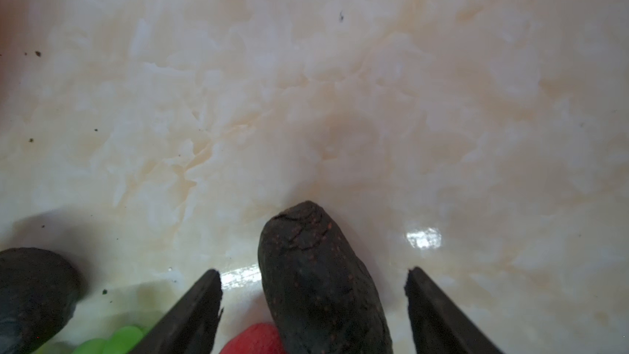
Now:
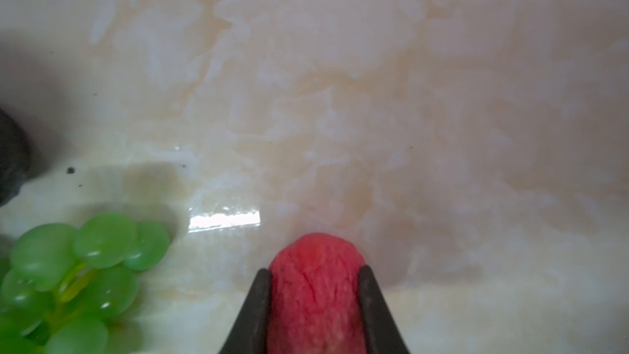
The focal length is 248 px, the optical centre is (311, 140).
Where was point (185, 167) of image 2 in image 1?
[175, 282]
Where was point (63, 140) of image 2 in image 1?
[99, 271]
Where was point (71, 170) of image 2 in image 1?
[105, 291]
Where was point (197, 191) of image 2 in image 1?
hidden
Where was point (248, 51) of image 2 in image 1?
[208, 199]
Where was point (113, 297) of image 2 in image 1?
out of view
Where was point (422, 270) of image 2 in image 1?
hidden
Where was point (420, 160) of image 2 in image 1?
hidden
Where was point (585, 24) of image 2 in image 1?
[438, 147]
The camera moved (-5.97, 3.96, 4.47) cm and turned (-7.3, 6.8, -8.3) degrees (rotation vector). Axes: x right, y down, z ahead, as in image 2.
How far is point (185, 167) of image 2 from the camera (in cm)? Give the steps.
Same point in image 1: (175, 282)
Lens distortion: small, but non-square pixels can throw off triangulation
Depth: about 11.3 cm
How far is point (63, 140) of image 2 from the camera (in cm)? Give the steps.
Same point in image 1: (99, 271)
Lens distortion: small, but non-square pixels can throw off triangulation
Depth: about 11.2 cm
